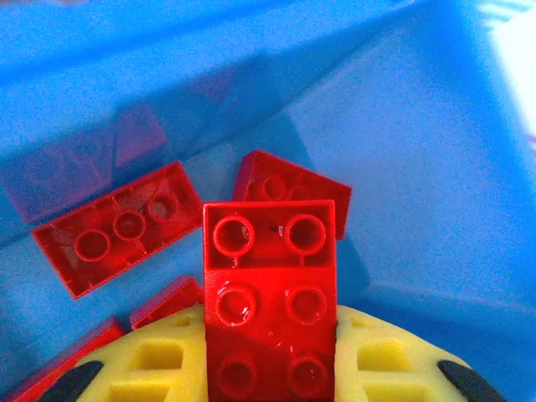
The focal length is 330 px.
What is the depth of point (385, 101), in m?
0.14
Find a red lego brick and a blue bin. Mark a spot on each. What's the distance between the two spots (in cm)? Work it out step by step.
Red lego brick: at (101, 239), depth ≈ 13.6 cm
Blue bin: at (382, 95), depth ≈ 14.2 cm
Offset across the image ≈ 13.4 cm
Depth offset = 14.2 − 13.6 = 0.6 cm
Distance = √(offset across the image² + depth offset²) = √(13.4² + 0.6²) = 13.4 cm
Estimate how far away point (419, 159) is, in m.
0.14
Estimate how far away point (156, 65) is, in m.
0.07
